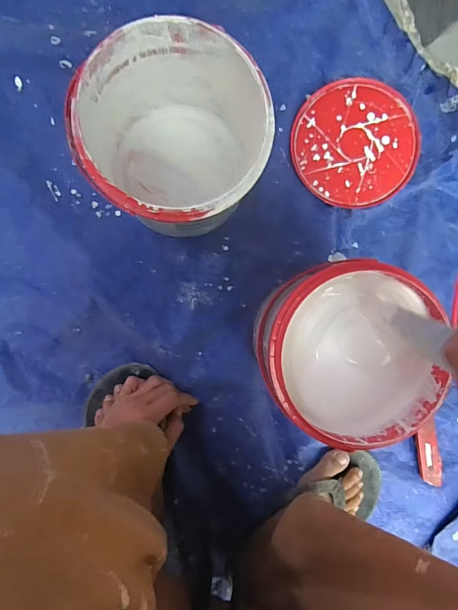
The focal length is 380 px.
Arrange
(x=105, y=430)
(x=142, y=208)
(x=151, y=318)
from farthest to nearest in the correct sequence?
(x=151, y=318) > (x=142, y=208) > (x=105, y=430)

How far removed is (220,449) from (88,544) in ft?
1.337

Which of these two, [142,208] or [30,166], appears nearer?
[142,208]

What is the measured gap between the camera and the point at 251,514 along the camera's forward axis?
0.543 metres

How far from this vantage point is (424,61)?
0.531 m

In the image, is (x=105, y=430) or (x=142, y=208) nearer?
(x=105, y=430)

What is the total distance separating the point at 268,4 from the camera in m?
0.524

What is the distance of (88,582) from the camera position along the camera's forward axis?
0.135m

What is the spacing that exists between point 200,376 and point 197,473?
0.453ft

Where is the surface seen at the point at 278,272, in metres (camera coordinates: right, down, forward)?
(0.070, -0.046, 0.536)

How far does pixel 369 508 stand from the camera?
0.545 metres

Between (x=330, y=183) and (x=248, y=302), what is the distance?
20.6 cm

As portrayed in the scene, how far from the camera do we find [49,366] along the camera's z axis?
0.524 meters

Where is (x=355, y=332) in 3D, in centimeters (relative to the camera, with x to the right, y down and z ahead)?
(14.4, 3.1, 42.9)

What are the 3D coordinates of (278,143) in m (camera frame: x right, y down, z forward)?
(0.069, -0.227, 0.531)

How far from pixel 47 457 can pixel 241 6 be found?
605mm

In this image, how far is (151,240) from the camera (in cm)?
52.5

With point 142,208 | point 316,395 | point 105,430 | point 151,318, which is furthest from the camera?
point 151,318

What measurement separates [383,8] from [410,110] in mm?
150

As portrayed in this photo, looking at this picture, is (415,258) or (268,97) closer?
(268,97)

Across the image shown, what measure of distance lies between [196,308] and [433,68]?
0.468 metres

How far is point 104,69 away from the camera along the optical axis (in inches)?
14.68

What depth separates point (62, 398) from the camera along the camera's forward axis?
0.524 m
